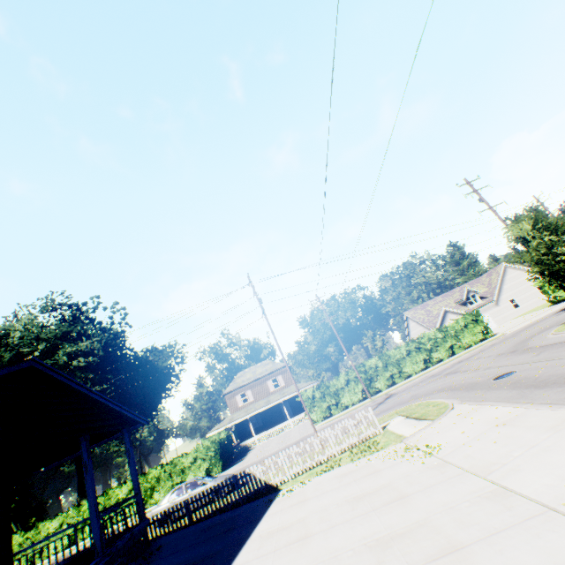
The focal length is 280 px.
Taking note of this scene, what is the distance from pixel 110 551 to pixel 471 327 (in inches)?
1366

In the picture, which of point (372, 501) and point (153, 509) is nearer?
point (372, 501)

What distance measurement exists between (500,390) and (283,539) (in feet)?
34.2

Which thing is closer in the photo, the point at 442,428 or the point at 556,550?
the point at 556,550

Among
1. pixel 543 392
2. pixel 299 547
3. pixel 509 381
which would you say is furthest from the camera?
pixel 509 381

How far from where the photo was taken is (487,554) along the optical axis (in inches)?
165

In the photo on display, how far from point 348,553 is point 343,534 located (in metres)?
0.77

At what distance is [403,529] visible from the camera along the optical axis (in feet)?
18.2

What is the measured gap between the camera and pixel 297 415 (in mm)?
40312

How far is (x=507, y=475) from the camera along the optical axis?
6.04 m

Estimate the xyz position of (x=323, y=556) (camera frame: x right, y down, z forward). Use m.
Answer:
(0.82, 5.48, 5.65)

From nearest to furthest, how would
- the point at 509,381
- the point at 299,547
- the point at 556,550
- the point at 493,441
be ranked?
the point at 556,550 → the point at 299,547 → the point at 493,441 → the point at 509,381

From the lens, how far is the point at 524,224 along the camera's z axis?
16.6 m

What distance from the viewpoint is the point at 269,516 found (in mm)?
8781

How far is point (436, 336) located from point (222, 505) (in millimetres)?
26393

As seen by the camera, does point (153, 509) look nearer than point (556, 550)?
No

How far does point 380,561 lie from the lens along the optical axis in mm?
4910

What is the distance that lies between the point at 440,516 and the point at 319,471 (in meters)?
7.86

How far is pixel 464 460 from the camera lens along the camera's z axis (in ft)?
24.7

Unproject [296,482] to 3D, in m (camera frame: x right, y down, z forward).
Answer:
(0.62, 9.07, 12.82)

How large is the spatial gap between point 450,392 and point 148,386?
52960 millimetres

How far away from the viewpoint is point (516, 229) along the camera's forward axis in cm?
1661

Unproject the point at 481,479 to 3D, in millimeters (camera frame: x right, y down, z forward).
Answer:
(4446, 4406, 6309)
